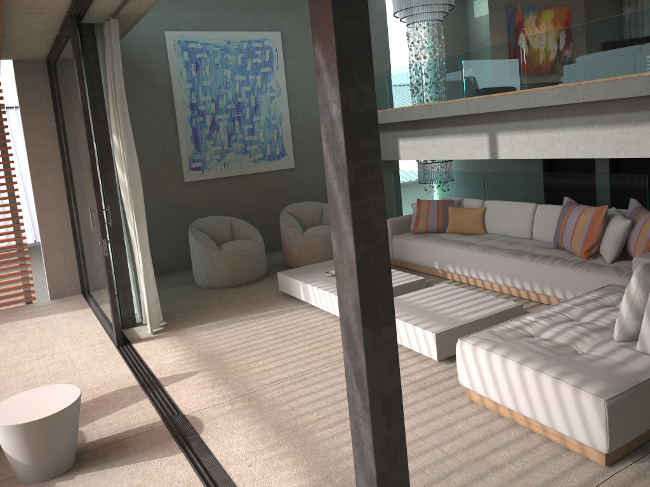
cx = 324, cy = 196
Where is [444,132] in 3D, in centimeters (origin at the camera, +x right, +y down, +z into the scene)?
(161, -86, 753)

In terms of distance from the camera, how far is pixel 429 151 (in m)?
7.86

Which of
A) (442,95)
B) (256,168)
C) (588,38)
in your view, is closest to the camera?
(588,38)

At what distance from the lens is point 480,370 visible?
3276 millimetres

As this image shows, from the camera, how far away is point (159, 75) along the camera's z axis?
298 inches

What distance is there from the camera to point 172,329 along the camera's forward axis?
5384 millimetres

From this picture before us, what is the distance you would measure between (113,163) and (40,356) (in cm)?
192

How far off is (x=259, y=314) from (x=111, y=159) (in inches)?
81.9

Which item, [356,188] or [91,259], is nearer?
[356,188]

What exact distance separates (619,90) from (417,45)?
15.1 feet

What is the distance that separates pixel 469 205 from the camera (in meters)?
6.71

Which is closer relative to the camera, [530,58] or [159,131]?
[530,58]

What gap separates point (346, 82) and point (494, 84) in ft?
18.0

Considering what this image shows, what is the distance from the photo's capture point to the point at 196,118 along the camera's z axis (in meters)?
7.81

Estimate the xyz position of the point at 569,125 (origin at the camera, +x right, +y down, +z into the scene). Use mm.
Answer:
(2564, -749, 5892)

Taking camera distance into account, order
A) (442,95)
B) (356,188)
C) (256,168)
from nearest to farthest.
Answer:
(356,188) < (442,95) < (256,168)

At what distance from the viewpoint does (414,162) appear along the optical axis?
32.8 feet

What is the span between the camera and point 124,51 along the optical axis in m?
7.32

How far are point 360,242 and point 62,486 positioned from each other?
2.53m

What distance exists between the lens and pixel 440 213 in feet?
22.0

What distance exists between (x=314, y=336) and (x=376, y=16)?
6.17 meters

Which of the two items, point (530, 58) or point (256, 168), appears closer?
point (530, 58)

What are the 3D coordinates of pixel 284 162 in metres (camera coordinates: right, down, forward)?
(-0.61, -0.51, 8.52)
